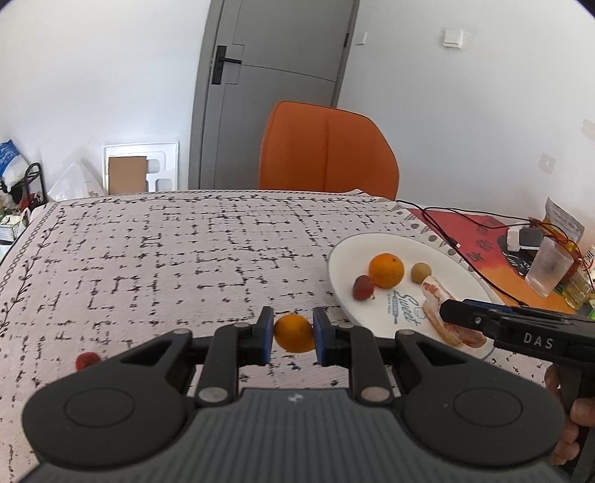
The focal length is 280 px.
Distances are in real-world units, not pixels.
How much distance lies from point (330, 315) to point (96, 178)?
167.7 cm

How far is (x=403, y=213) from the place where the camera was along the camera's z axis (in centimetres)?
50.5

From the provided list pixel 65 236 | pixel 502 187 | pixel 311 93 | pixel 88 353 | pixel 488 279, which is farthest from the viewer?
pixel 311 93

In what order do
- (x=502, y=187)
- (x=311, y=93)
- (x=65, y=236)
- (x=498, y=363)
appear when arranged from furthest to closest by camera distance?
(x=311, y=93) → (x=502, y=187) → (x=65, y=236) → (x=498, y=363)

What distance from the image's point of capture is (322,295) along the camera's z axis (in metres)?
0.28

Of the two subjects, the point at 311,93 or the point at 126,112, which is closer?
the point at 126,112

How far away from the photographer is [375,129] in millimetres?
815

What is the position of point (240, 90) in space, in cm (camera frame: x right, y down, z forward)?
(-31.1, -89.3, 136.4)

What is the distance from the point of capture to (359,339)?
0.304ft

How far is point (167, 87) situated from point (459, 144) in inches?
57.17

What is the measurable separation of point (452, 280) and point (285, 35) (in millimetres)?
1592

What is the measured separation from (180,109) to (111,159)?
48.4 centimetres

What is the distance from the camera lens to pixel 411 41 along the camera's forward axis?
95.2 cm

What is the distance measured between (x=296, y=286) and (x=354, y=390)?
22.3 cm

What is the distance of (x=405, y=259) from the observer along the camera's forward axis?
13.24 inches

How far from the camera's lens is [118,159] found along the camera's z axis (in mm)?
1273

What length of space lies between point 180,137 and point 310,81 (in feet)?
2.76

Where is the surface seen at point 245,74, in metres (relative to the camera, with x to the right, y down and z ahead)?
(-0.279, -0.978, 1.317)

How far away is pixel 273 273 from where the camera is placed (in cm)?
29.3

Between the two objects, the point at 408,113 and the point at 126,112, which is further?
the point at 126,112

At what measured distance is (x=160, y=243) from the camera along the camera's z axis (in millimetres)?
300

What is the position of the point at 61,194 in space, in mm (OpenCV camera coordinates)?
(-1268, -293, 1079)

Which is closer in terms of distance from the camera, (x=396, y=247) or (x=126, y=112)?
(x=396, y=247)
